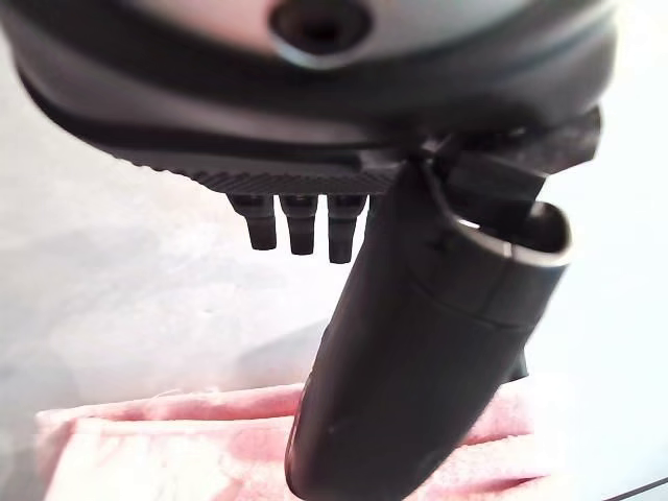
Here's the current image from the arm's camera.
What's the camera's distance to pixel (264, 196) in inches? Roughly is fine.
Answer: 5 inches.
please estimate depth for pixel (241, 348)
Use inches. Roughly is fine.
Answer: 10 inches.
From where this photo was taken, how far away is pixel (537, 103) in inches? Roughly is fine.
Answer: 2 inches.
Work out how far pixel (482, 471) is from pixel (129, 360). Use inches. Roughly is fine.
Answer: 10 inches.
